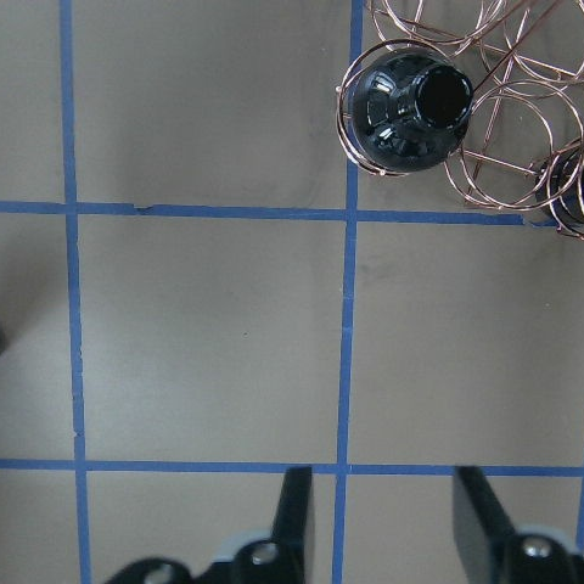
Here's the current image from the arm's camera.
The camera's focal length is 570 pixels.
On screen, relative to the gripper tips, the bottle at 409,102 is higher.
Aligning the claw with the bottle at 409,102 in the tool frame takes 2 centimeters to the right and 13 centimeters up.
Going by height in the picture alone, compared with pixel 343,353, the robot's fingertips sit lower.
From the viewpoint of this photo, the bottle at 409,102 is 25 centimeters away.
